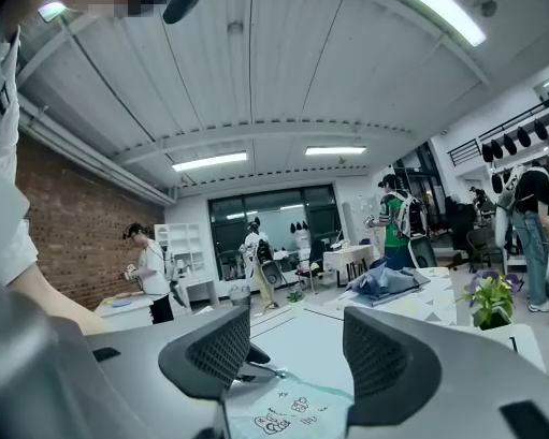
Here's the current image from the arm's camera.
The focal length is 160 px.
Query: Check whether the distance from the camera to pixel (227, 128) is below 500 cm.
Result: Yes.
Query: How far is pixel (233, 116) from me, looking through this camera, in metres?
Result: It's roughly 2.062 m from the lens.
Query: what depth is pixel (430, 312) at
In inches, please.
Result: About 17.1 in.
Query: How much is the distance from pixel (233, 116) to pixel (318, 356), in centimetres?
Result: Best guess: 258.1 cm.
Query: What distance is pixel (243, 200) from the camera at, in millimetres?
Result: 4243 mm.
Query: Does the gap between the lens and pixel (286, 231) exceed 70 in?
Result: Yes.
